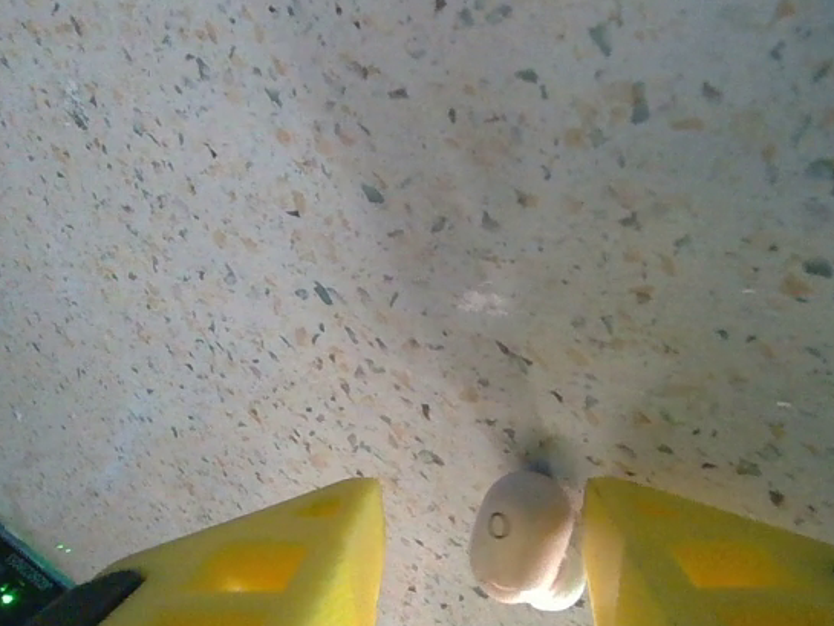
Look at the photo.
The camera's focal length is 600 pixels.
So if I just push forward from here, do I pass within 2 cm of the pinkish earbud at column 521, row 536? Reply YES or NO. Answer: YES.
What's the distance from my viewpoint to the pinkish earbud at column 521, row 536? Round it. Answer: 10 cm.
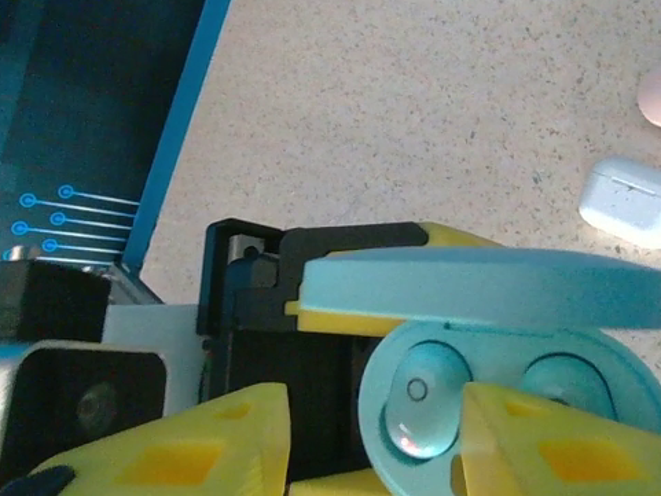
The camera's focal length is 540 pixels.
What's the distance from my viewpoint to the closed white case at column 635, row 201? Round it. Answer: 31 cm.
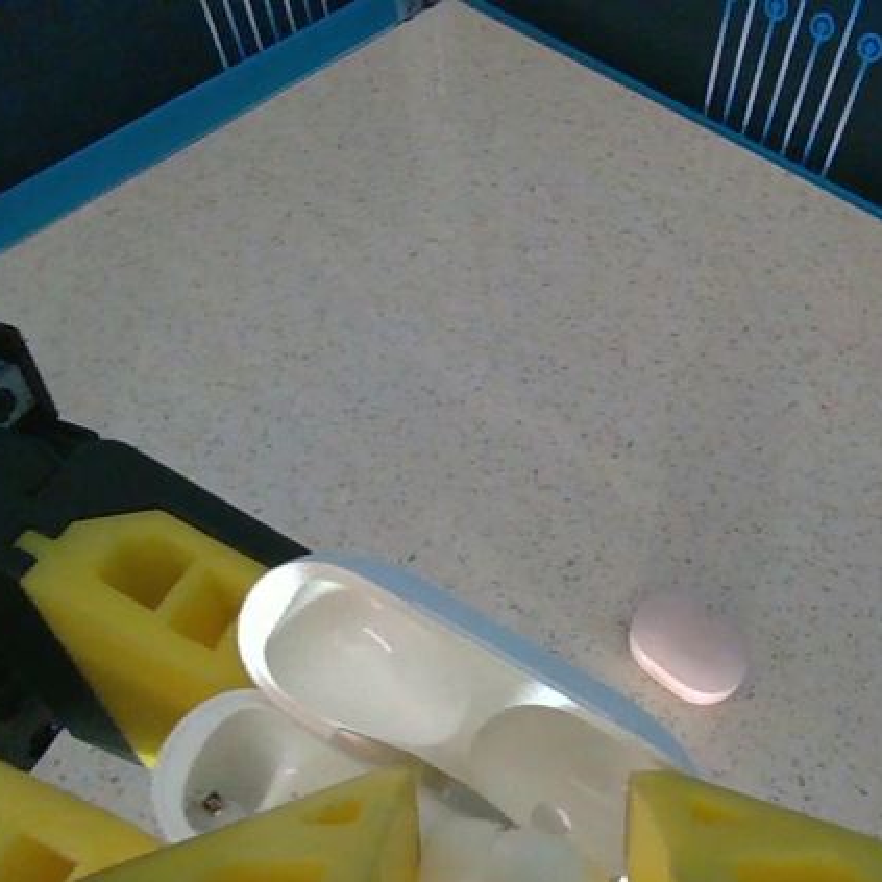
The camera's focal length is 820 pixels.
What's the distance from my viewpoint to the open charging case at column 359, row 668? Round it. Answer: 10 cm.
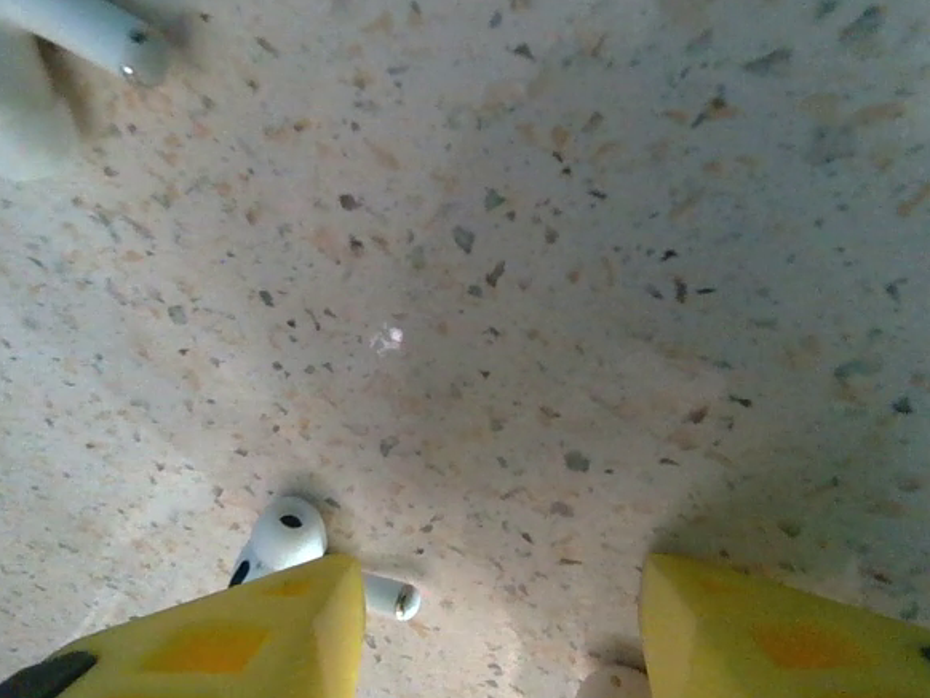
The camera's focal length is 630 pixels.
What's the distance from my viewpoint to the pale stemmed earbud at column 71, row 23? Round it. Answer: 6 cm.
